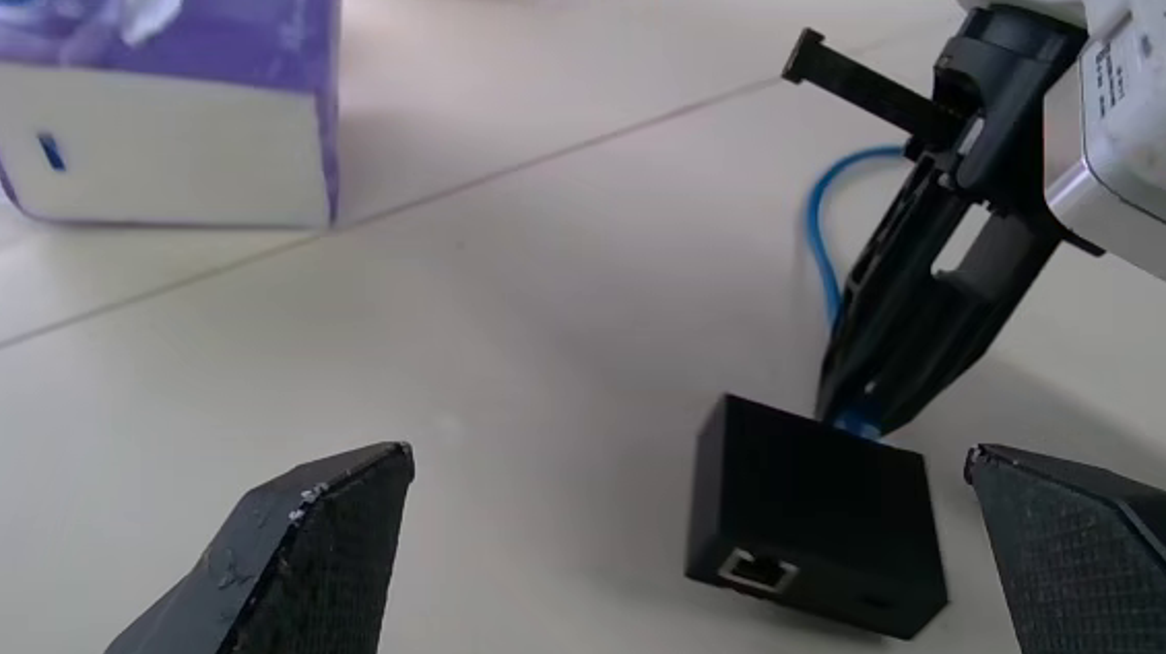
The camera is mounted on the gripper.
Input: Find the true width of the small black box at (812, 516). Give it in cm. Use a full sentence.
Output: Edge to edge, the small black box at (812, 516) spans 5.6 centimetres.
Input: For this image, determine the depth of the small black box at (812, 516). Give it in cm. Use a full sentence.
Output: The camera is separated from the small black box at (812, 516) by 18.2 centimetres.
